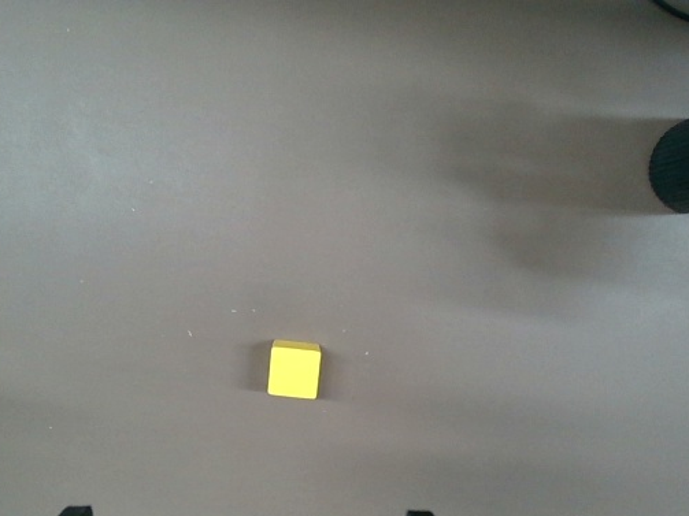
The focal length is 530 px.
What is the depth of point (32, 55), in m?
0.534
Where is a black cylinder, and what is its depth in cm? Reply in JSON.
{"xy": [686, 167], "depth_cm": 48.1}
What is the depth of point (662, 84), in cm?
52.8
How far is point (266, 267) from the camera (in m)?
0.564
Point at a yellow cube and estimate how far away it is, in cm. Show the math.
Location: (293, 375)
Edges: (292, 396), (297, 342)
Apparent size = √((297 - 292)² + (396 - 342)²) = 54 px
Actual size ≈ 5.4 cm
Depth = focal length × actual size / apparent size = 530 × 5.4 / 54 = 53.0 cm
